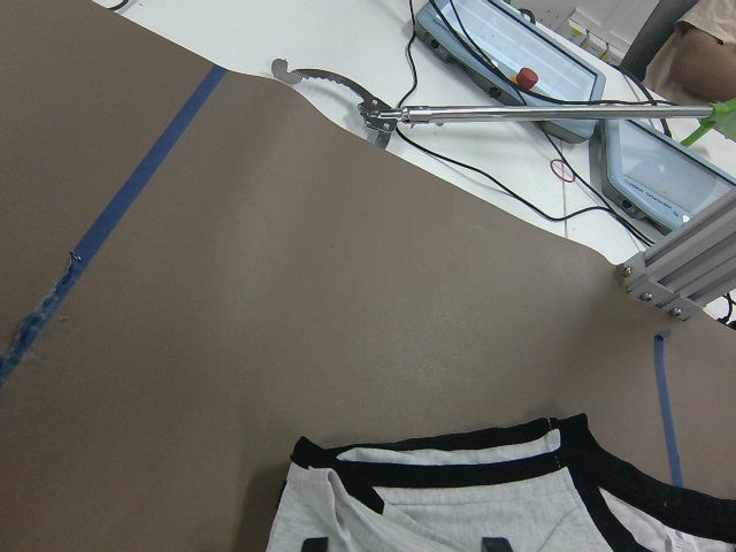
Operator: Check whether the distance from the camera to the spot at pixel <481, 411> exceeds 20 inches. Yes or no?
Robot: no
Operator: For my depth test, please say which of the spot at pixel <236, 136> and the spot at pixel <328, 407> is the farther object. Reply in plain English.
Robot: The spot at pixel <236, 136> is the more distant one.
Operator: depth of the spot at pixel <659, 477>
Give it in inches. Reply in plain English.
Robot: About 14.1 inches from the camera.
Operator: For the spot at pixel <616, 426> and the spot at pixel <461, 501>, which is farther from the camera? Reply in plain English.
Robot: The more distant is the spot at pixel <616, 426>.
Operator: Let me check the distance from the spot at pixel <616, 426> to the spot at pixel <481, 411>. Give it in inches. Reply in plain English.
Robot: approx 4.4 inches
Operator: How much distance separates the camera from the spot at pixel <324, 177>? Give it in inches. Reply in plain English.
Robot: It's about 14.9 inches away.
